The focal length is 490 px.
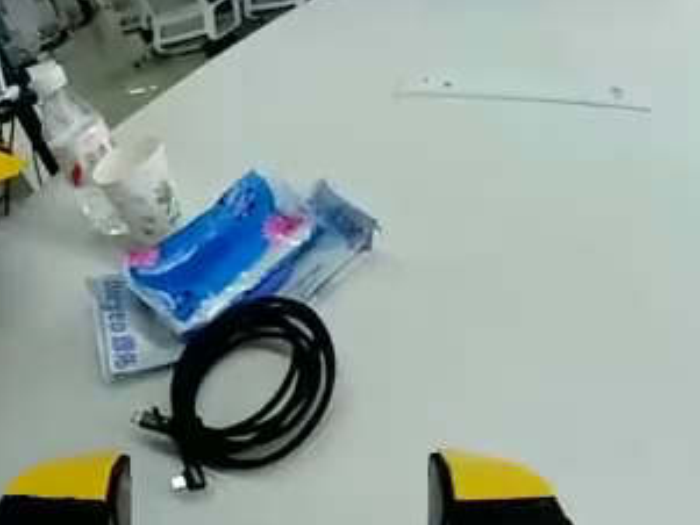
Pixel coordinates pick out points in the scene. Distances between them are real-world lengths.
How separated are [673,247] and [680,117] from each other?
0.671 ft

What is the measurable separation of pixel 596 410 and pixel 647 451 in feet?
0.122

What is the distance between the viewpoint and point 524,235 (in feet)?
1.074

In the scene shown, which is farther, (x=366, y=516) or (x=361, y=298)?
(x=361, y=298)

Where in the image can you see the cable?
[254,375]

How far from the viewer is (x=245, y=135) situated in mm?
545

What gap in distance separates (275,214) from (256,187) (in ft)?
0.090

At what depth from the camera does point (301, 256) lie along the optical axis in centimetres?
34.3

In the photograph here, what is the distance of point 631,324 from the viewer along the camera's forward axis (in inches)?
9.92

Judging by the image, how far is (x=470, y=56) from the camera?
1.942 ft

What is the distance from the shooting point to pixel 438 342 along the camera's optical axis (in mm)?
277

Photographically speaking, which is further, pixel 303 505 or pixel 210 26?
pixel 210 26

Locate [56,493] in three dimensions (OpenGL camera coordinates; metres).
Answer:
(-0.055, -0.047, -0.076)

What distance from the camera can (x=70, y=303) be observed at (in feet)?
1.227

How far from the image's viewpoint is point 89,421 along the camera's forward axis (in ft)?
0.898

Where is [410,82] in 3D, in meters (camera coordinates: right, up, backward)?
(0.078, 0.214, -0.561)

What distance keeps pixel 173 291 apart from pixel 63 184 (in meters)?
0.392

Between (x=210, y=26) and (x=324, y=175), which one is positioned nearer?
(x=324, y=175)
